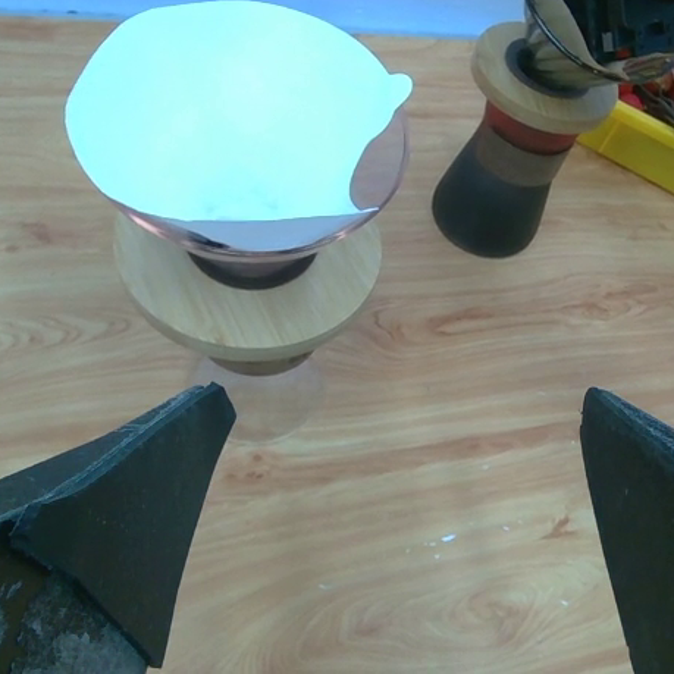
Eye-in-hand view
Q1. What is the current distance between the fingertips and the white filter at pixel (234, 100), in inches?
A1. 5.1 inches

